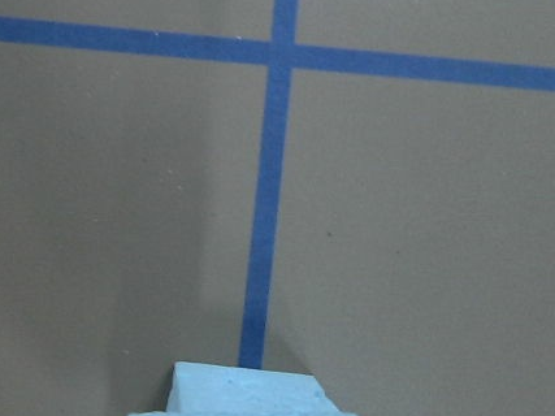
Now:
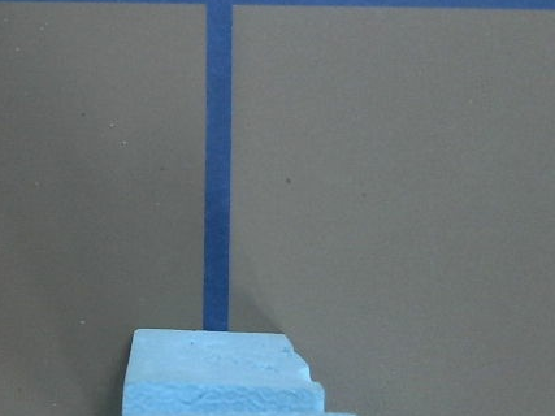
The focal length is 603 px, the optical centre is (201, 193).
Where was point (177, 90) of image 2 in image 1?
[234, 143]
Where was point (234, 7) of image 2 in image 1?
[294, 70]
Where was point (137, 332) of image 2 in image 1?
[178, 364]
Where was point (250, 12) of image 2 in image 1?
[307, 76]
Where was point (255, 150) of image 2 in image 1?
[301, 204]
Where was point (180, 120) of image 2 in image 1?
[234, 171]
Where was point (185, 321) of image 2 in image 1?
[222, 359]
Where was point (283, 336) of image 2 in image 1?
[313, 377]
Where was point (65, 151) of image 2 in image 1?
[126, 192]
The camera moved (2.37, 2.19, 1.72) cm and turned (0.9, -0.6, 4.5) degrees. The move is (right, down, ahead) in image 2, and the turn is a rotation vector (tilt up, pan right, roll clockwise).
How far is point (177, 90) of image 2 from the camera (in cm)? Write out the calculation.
Same point in image 1: (234, 143)
Lens distortion: small
With the camera's turn undone = (234, 143) rotated by (-0.9, 0.6, -4.5) degrees = (237, 150)
Parallax in x = 237 − 177 = 60 px
Pixels from centre = 237 − 201 = 36 px
Depth = (focal length × move right − pixels from centre × move ahead) ÷ parallax = (603 × 2.37 − 36 × 1.72) ÷ 60 = (1429.11 − 61.92) ÷ 60 = 1367.19 ÷ 60 = 22.8 cm
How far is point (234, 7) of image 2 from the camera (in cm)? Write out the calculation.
Same point in image 1: (294, 70)
Lens distortion: small
With the camera's turn undone = (294, 70) rotated by (-0.9, 0.6, -4.5) degrees = (291, 72)
Parallax in y = 72 − 7 = 65 px
Pixels from centre = 72 − 193 = -121 px
Depth = (focal length × move down − pixels from centre × move ahead) ÷ parallax = (603 × 2.19 − (-121) × 1.72) ÷ 65 = (1320.57 − (-208.12)) ÷ 65 = 1528.69 ÷ 65 = 23.5 cm
